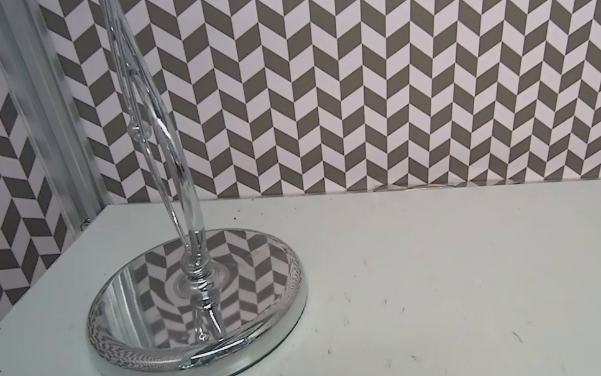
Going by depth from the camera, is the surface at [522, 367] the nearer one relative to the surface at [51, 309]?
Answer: Yes
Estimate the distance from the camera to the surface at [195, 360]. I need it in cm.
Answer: 27.2cm
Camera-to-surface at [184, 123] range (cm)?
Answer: 47.9cm
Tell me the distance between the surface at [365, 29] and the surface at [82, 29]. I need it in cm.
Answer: 27.3cm
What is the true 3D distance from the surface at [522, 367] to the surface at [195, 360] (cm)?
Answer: 20.2cm
